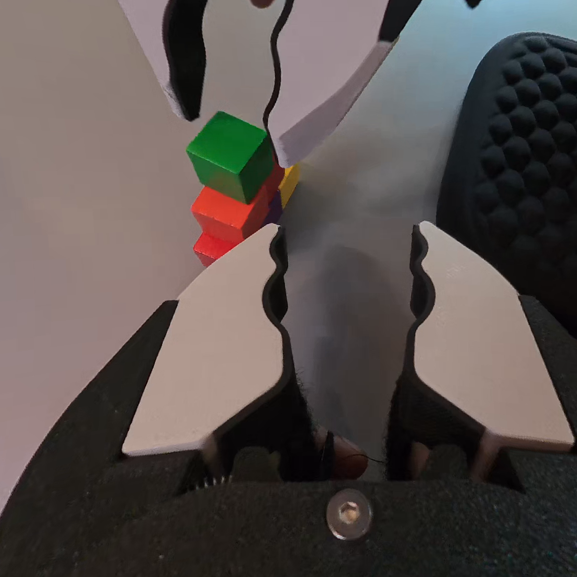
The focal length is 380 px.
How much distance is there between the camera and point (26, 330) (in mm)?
176

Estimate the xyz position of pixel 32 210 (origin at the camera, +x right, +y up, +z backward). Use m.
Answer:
(-0.115, 0.038, -0.193)

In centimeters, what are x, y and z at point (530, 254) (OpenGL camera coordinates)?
(10.8, 1.5, -15.2)

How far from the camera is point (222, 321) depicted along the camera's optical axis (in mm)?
91

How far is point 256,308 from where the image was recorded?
9.3 centimetres

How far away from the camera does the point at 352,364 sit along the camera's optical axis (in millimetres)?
163

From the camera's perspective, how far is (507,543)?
0.151 ft

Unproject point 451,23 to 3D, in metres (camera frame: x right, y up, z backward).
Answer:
(0.109, 0.179, -0.223)

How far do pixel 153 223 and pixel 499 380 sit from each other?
16.5 centimetres

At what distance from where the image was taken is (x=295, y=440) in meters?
0.153

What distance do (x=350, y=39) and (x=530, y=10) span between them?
258 millimetres

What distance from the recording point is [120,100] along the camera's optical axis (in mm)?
211

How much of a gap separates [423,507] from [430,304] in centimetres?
5.0

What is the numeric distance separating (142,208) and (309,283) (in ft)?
0.289

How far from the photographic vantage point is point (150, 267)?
18.2 centimetres

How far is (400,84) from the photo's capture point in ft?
0.685
